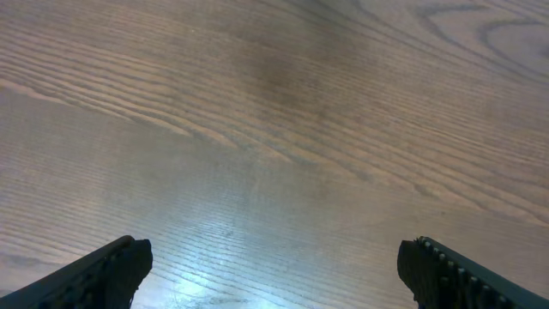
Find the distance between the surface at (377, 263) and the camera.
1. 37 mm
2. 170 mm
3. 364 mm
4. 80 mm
3

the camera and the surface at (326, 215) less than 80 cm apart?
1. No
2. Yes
2

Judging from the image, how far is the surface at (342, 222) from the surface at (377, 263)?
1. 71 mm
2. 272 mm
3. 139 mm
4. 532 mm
1

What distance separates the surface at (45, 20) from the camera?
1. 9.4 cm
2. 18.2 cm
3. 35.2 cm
3

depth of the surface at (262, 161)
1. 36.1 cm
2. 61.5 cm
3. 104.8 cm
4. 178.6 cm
1

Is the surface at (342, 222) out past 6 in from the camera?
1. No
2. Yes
2

